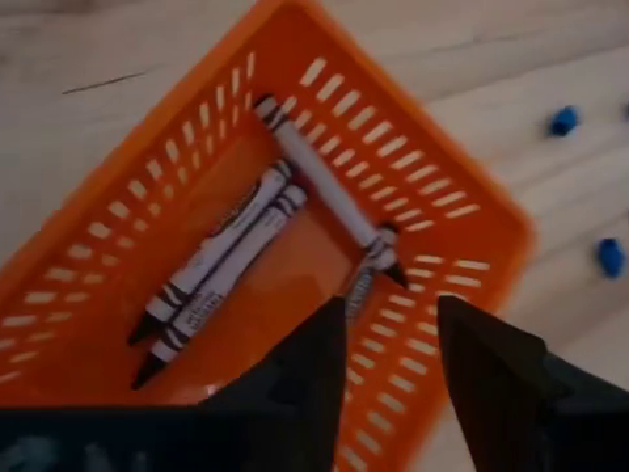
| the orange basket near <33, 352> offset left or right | 0.108 m to the left. |
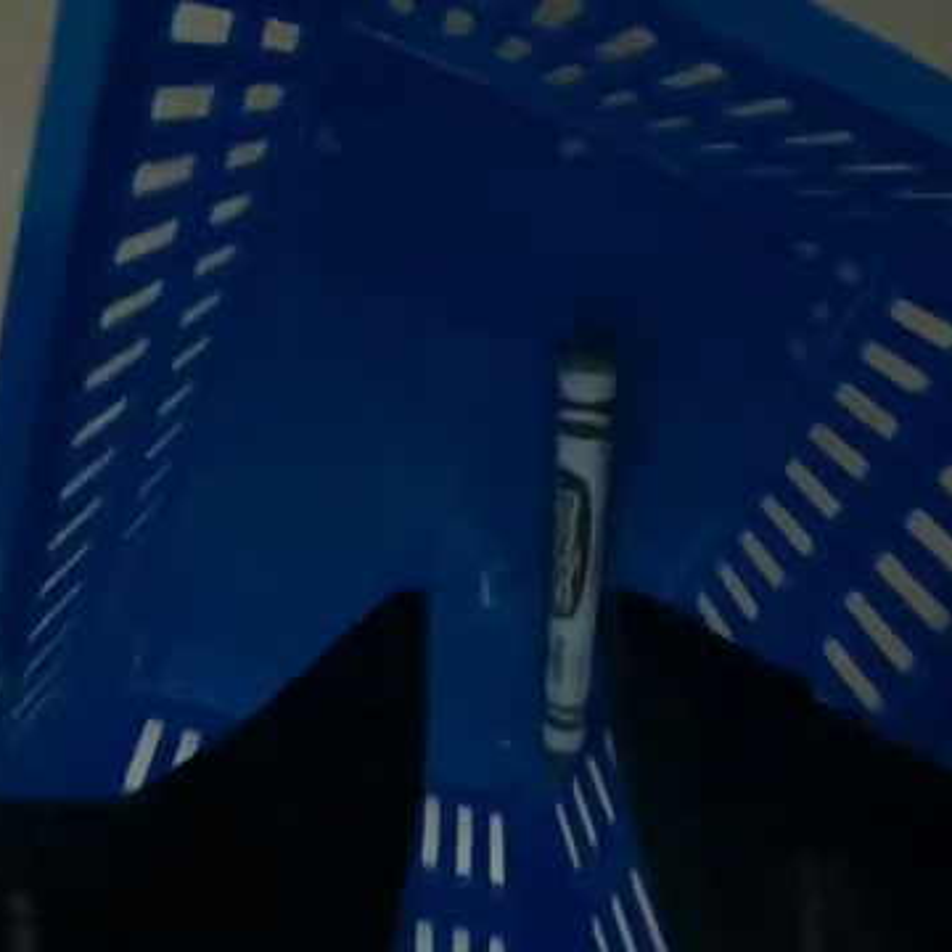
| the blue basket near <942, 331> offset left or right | 0.056 m to the right. |
